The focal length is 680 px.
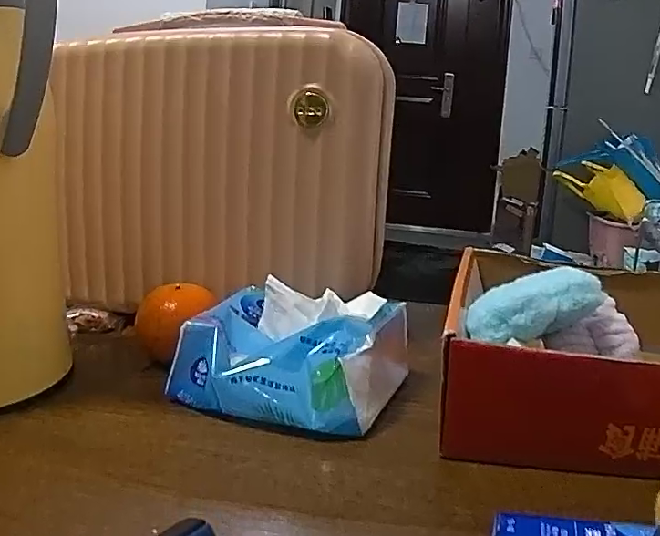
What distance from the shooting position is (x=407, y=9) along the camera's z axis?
4.481 metres

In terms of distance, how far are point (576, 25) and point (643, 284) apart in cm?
257.9

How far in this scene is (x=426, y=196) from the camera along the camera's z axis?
4761mm

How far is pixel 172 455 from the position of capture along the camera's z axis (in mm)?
352

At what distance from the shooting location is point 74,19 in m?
2.696

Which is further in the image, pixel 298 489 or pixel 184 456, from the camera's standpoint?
pixel 184 456

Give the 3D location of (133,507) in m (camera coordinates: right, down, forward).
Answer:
(-0.097, 0.110, 0.302)

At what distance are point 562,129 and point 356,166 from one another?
2.607m

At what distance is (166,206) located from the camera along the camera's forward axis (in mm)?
514

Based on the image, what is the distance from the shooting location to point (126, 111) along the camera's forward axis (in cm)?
50.1

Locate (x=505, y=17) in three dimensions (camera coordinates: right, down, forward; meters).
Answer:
(1.132, -1.737, 4.341)

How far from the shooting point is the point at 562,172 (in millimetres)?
2700

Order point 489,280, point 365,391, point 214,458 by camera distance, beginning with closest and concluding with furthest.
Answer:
point 214,458 → point 365,391 → point 489,280

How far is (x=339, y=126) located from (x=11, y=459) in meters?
0.304

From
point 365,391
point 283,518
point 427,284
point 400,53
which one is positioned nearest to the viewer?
point 283,518

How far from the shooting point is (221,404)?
387 mm

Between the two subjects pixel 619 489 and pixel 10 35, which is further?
pixel 10 35

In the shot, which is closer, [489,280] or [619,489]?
[619,489]

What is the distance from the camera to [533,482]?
0.329 metres

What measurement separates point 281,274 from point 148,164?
134 millimetres

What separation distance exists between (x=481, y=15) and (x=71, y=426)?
454.6 cm

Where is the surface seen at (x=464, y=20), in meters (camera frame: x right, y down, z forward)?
(0.863, -1.716, 4.411)

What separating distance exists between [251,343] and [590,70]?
276.1 centimetres
